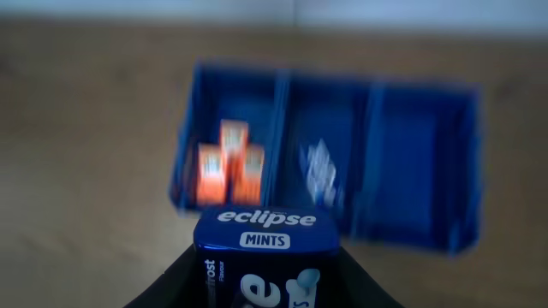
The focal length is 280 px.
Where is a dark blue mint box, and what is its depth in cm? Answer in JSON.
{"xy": [267, 248], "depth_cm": 6.7}
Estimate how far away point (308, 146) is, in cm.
35.5
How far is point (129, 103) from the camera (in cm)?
39.6
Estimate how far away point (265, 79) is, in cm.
30.4
